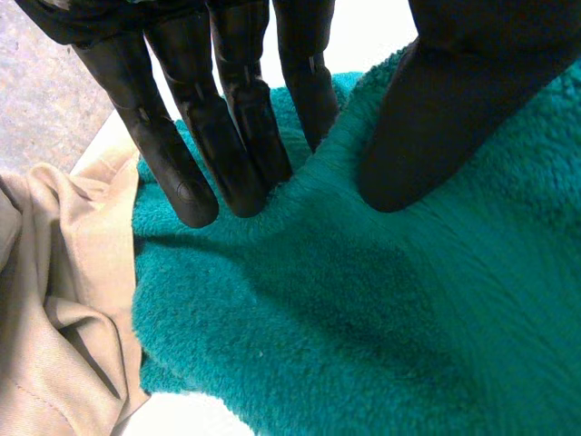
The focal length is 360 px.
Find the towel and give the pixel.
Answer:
(381, 319)

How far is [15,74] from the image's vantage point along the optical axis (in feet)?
1.751

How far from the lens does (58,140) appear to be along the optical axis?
23.14 inches

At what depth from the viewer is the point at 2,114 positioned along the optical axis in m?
0.537

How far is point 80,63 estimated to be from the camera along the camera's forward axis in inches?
22.62

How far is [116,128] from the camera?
53.4 centimetres

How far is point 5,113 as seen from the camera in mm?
539

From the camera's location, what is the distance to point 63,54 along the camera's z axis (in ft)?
1.835

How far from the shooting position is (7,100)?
536mm
